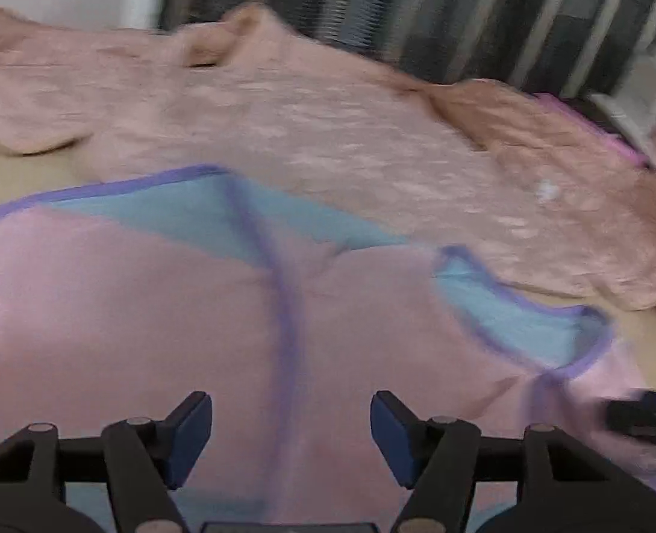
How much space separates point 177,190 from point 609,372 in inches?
13.74

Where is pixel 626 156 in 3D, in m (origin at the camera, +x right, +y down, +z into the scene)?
(0.480, -0.180, 0.596)

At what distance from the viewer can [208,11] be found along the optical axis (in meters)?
0.710

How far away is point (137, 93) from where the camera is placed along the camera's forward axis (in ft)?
1.219

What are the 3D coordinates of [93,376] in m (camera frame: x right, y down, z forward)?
(-0.103, 0.048, 0.175)

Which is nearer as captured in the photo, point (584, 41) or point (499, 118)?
point (499, 118)

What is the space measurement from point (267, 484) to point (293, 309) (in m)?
0.107

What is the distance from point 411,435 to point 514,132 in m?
0.683

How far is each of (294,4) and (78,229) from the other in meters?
0.644

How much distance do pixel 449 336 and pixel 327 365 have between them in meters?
0.088

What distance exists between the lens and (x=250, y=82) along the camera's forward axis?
0.553m

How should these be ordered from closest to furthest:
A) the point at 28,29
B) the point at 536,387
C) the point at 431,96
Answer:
the point at 536,387 → the point at 28,29 → the point at 431,96

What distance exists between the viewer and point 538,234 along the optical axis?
472 millimetres

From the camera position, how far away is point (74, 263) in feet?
0.739

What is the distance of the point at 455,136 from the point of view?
2.169 feet

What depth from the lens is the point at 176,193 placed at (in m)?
0.296

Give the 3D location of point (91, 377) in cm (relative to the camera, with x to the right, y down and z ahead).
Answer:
(-10.3, 4.8, 17.4)

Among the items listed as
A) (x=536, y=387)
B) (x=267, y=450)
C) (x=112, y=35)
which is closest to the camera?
(x=267, y=450)

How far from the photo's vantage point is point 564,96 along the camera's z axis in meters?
0.811

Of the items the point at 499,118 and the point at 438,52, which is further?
the point at 438,52

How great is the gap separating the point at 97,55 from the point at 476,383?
1.832ft

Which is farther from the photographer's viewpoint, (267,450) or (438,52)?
(438,52)

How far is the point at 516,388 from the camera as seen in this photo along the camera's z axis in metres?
0.251
